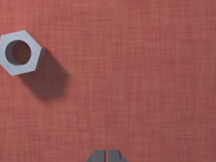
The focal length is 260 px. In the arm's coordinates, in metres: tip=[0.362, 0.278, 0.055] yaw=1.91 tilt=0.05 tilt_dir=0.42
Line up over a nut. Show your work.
Nut: pixel (9, 58)
Where the gripper would land: (105, 109)
Gap right in the image ≈ -0.091 m
Gap up in the image ≈ 0.055 m
Image right, in the arm's axes = (cos(yaw), sin(yaw)) = (cos(1.91), sin(1.91)) = (-0.333, 0.943)
Image up, in the arm's axes = (-sin(yaw), cos(yaw)) = (-0.943, -0.333)
Move = gap right × image right + gap up × image up = -0.091 × (-0.333, 0.943) + 0.055 × (-0.943, -0.333) = (-0.022, -0.104) m
Target = tip + move = (0.362, 0.278) + (-0.022, -0.104) = (0.340, 0.174) m
Distance to move = √((-0.022)² + (-0.104)²) = 0.106 m
Already lined up (within 0.02 m)? 0.106 ≥ 0.02, so no
